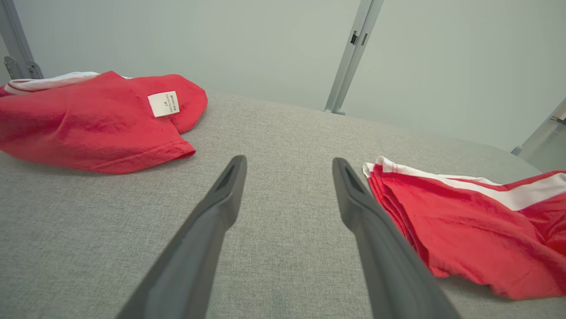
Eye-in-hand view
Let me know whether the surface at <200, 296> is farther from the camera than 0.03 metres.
yep

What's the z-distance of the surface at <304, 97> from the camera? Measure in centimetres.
About 72.3 centimetres.

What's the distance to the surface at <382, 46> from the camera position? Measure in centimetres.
About 65.0 centimetres from the camera.

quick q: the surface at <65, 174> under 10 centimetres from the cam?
nope

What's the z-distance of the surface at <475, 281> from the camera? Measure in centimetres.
17.0 centimetres or so.

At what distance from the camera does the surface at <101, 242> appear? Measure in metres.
The depth is 0.156 metres.

